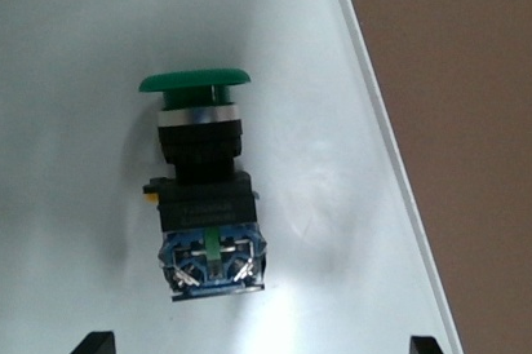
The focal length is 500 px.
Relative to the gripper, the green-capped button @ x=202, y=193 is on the left.
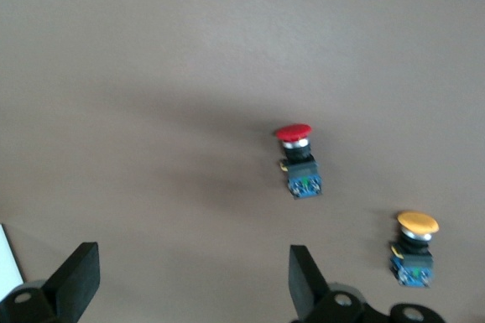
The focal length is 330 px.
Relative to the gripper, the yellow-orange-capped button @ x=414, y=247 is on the right.
